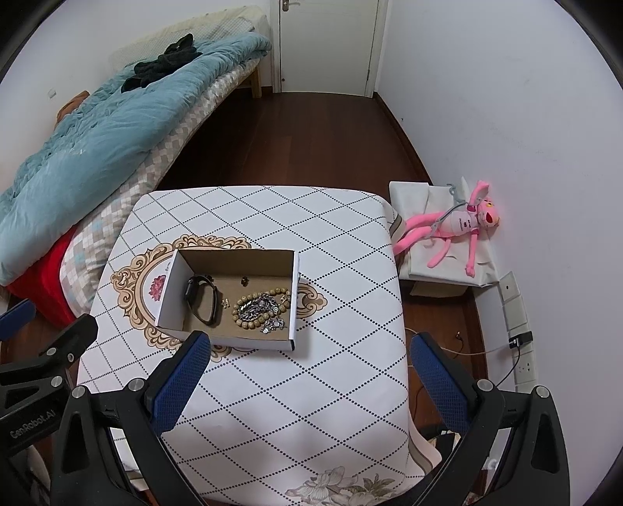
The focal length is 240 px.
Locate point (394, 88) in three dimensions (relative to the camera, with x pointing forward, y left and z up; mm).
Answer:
(1352, -627, 1305)

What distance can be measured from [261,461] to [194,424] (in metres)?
0.105

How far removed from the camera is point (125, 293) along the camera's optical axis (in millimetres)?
341

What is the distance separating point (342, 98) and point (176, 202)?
2009 mm

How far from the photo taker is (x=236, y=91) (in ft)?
5.709

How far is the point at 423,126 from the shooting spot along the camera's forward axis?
3.493 ft

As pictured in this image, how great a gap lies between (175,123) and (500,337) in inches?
50.18

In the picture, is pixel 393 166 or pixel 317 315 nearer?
pixel 317 315

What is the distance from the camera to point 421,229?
721 millimetres

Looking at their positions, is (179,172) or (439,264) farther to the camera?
(179,172)

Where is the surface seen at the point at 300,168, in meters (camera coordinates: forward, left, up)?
(1.200, 0.052, 0.508)

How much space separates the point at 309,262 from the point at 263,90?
2173 millimetres

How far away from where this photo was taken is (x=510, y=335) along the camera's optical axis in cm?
52.7

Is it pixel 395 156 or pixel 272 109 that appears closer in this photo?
pixel 395 156

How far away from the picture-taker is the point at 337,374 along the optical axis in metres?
0.300

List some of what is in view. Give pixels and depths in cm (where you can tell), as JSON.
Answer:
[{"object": "wooden bead bracelet", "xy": [249, 317]}, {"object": "plush pink toy", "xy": [463, 225], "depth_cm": 67.2}]

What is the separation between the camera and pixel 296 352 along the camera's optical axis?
0.315 metres

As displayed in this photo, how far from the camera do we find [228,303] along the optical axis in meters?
0.342
